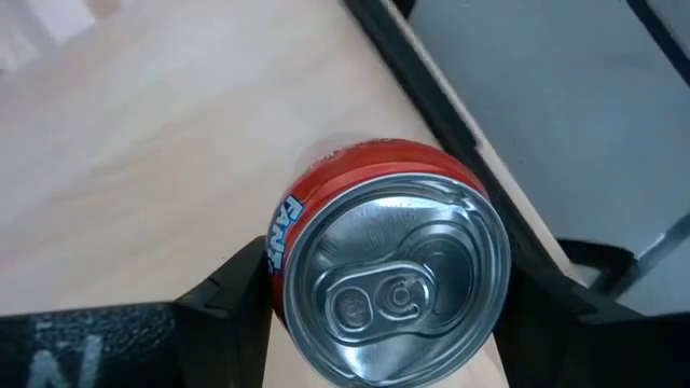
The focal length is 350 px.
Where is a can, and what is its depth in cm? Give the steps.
Location: (389, 248)
Opposite edges: (268, 262), (509, 262)
Size in pixels = 509 - 268 = 241 px
Real size: about 6.1 cm
Distance = focal length * real size / size in pixels = 350 * 6.1 / 241 = 8.9 cm
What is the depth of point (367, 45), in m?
0.23
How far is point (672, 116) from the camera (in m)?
1.02
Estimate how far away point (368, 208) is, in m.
0.08
